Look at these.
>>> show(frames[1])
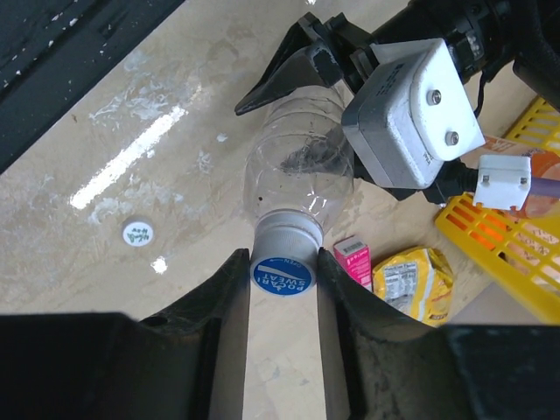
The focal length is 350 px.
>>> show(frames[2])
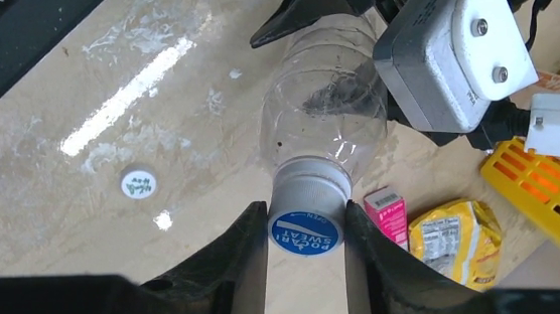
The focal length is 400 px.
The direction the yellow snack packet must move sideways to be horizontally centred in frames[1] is left.
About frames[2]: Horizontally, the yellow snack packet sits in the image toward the right.
